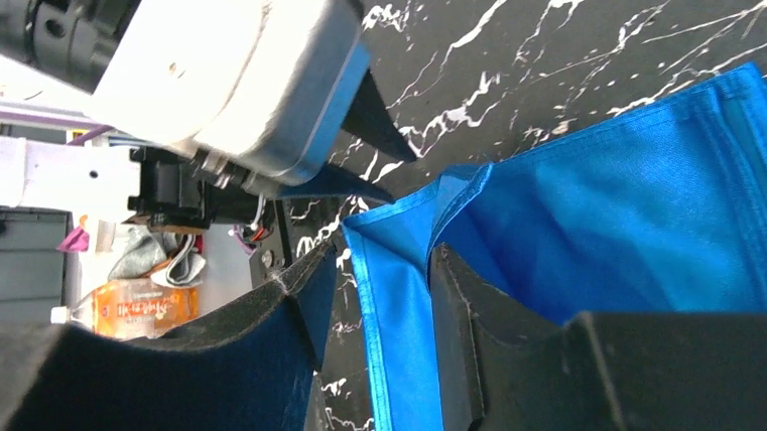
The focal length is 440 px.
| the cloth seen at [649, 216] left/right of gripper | Right |
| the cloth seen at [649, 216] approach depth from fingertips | 3cm |
